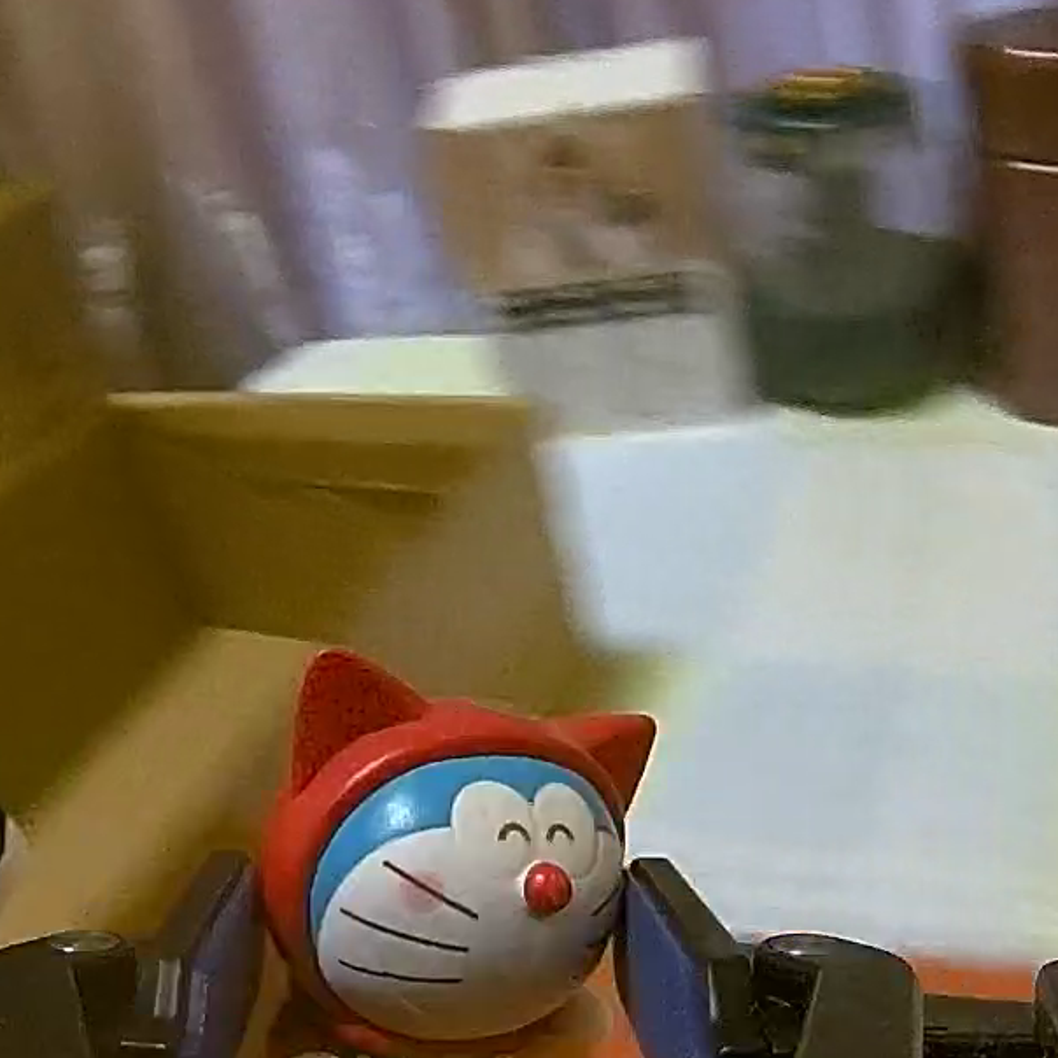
> dist the box located at (575,170) to the Doraemon figurine located at (447,850)?
55.1 cm
> Is the box located at (575,170) more than 20 cm wide, edge to edge?
Nope
> The box located at (575,170) — how long is it?
19.9 cm
